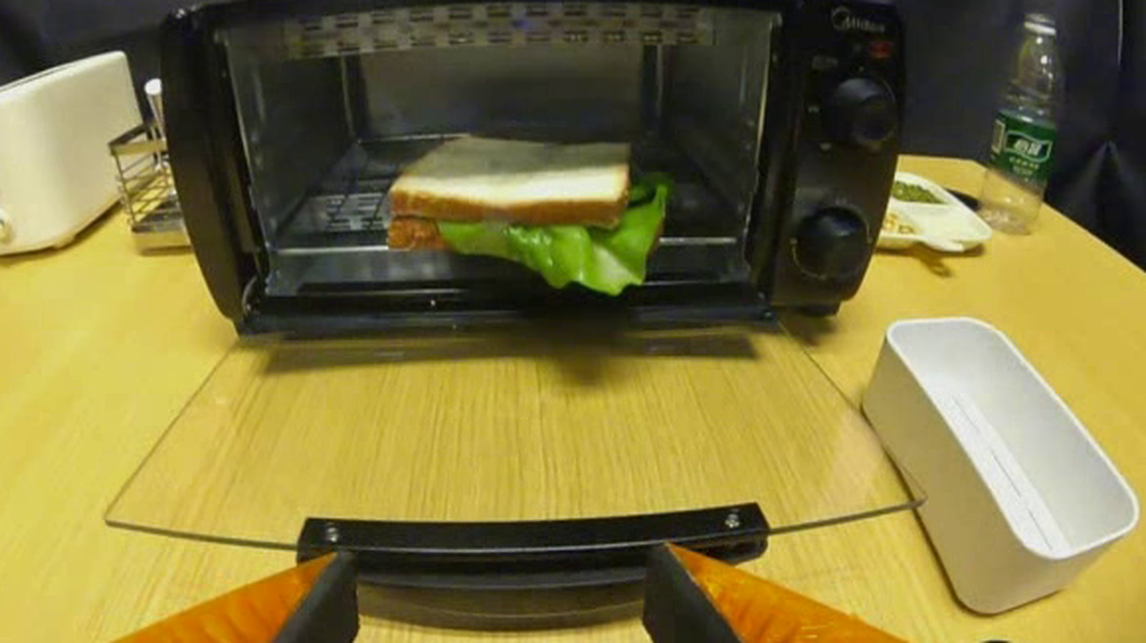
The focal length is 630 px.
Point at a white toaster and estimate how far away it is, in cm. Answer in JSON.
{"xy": [28, 137], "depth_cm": 37.2}
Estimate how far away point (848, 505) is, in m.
0.216
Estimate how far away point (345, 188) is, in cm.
37.4
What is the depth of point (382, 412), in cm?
28.3
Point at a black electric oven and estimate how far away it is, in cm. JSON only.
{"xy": [731, 72], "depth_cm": 28.3}
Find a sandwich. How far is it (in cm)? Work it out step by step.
Position in the image: (521, 200)
Edge pixels: (391, 185), (660, 225)
Size in the image = sqrt((660 - 391)**2 + (225 - 185)**2) = 272 px
True size ~ 12.2 cm
Depth = focal length * true size / size in the image = 630 * 12.2 / 272 = 28.3 cm
